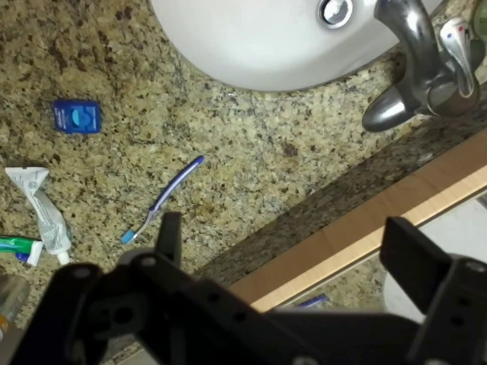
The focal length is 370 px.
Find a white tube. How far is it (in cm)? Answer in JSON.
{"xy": [28, 176], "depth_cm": 51.3}
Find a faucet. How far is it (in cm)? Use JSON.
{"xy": [436, 90], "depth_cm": 40.8}
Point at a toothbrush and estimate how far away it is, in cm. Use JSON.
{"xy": [129, 236], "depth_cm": 57.3}
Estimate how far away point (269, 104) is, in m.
0.487
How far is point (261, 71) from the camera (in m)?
0.469
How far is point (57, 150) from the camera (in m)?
0.507
